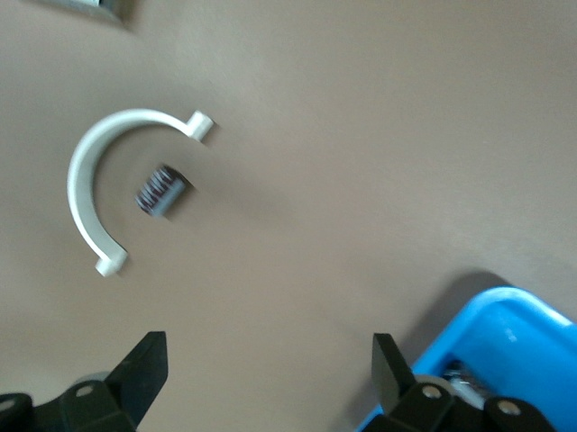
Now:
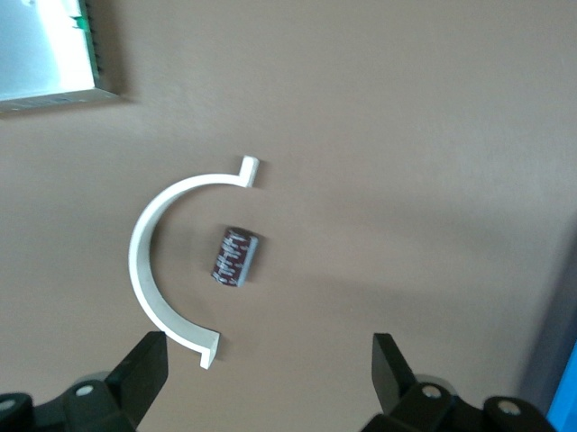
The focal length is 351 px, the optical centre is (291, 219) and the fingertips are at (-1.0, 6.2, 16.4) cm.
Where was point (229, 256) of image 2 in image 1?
[154, 187]
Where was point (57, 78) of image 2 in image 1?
out of view
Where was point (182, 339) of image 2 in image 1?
[91, 241]
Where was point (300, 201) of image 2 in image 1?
[233, 168]
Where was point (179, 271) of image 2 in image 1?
[113, 185]
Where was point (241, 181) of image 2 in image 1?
[187, 130]
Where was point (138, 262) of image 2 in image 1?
[81, 162]
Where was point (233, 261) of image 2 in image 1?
[156, 193]
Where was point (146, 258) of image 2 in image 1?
[91, 164]
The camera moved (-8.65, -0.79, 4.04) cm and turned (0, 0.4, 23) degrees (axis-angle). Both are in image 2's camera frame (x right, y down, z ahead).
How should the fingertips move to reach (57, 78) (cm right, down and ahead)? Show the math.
Match in image 1: out of view, so can't triangulate
Depth: about 27.1 cm
Right of the camera: about -18.3 cm
Down from the camera: about -11.1 cm
From the fingertips = (right, down, depth) - fingertips = (-18.3, -11.1, 27.1) - (-1.0, 6.2, 16.4) = (-17.3, -17.3, 10.7) cm
Would the fingertips close on that exact spot? no
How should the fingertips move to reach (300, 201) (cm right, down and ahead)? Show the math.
Match in image 1: (233, 168)
Lens distortion: small
With the camera's turn undone = (233, 168) rotated by (0, -0.4, -23) degrees = (215, 195)
Parallax in x = 215 - 300 = -85 px
Pixels from centre = 215 - 291 = -76 px
Depth = (focal length * move right - pixels from centre * move ahead) / parallax = (351 * (-8.65) - (-76) * 4.04) / (-85) = (-3036.15 - (-307.04)) / (-85) = -2729.11 / (-85) = 32.1 cm
Right of the camera = (x - centre x) * depth / focal length = (300 - 291) * 32.1 / 351 = 0.8 cm
Down from the camera = (y - centre y) * depth / focal length = (201 - 219) * 32.1 / 351 = -1.6 cm
From the fingertips = (right, down, depth) - fingertips = (0.8, -1.6, 32.1) - (-1.0, 6.2, 16.4) = (1.8, -7.8, 15.7) cm
Would the fingertips close on that exact spot? no
